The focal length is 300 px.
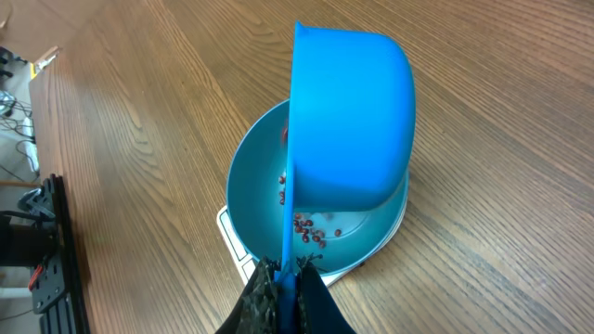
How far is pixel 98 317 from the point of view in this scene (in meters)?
0.44

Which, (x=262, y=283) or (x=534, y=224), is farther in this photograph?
(x=534, y=224)

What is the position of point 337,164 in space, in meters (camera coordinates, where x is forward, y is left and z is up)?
(0.101, -0.014, 0.000)

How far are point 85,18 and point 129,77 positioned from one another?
32.8 centimetres

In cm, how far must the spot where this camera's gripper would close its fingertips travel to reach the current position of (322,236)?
21.0

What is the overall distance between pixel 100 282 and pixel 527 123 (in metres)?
0.60

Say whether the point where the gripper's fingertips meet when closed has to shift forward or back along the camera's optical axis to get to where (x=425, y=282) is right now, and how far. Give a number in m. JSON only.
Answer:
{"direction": "forward", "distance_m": 0.192}

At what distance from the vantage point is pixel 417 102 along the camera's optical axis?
349 mm

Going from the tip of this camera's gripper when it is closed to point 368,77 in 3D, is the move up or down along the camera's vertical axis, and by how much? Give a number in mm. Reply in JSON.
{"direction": "up", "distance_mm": 64}

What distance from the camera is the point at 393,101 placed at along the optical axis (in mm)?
100

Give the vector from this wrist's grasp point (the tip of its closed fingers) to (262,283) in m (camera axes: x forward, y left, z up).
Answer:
(-0.022, 0.008, 0.006)

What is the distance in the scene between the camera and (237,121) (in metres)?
0.45

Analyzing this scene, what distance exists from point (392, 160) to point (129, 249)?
0.47 metres

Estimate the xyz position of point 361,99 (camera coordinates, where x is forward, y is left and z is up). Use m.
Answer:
(0.099, -0.022, 0.022)

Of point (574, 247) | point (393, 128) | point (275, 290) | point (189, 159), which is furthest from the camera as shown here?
point (189, 159)

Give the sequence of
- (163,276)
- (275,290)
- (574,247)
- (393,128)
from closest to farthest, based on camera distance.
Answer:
(275,290), (393,128), (574,247), (163,276)

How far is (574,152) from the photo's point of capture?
0.897 feet

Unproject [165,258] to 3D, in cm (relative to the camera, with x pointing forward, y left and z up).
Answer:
(42.2, 18.1, -13.1)

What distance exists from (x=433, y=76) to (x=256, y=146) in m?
0.22

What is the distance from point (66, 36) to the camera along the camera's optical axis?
0.78 meters

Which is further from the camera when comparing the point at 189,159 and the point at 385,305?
the point at 189,159

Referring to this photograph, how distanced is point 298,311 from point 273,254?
208mm

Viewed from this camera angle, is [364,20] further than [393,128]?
Yes

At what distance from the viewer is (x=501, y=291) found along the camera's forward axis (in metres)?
0.26

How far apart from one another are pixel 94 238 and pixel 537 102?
637mm

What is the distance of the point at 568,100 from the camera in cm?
28.8

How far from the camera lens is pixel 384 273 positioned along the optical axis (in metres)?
0.30
